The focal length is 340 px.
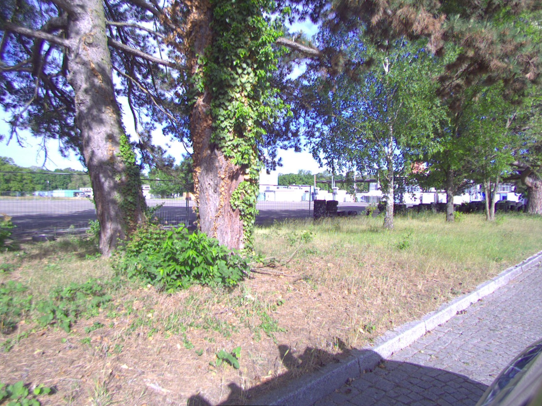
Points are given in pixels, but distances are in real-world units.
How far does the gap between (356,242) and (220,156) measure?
5116mm

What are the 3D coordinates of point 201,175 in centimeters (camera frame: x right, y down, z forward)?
(-99, -38, 467)

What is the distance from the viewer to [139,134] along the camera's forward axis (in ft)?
34.1

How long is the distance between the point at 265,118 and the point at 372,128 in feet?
36.8

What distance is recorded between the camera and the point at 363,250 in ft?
25.0

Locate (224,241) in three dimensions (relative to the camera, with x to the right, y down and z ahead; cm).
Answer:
(-64, 51, 458)

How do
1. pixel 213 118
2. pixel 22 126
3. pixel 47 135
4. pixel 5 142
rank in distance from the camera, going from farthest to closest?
pixel 47 135, pixel 22 126, pixel 5 142, pixel 213 118

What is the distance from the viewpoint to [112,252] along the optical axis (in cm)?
558

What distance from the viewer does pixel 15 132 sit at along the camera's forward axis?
8939 millimetres

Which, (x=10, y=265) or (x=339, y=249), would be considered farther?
(x=339, y=249)

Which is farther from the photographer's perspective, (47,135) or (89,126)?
(47,135)

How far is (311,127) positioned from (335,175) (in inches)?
135

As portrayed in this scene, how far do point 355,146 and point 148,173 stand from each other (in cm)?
818

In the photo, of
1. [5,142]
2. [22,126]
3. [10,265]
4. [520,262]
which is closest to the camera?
[10,265]

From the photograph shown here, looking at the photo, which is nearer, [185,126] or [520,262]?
[185,126]

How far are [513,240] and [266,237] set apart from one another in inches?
288

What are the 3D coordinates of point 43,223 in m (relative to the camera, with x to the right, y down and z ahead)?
(-10.37, 0.91, 14.65)

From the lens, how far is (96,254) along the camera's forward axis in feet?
17.7

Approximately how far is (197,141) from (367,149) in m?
9.38

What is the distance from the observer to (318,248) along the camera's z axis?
7340 millimetres

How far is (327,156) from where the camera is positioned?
1274cm

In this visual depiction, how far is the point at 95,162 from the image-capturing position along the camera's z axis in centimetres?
551

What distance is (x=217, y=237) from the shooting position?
4.62m
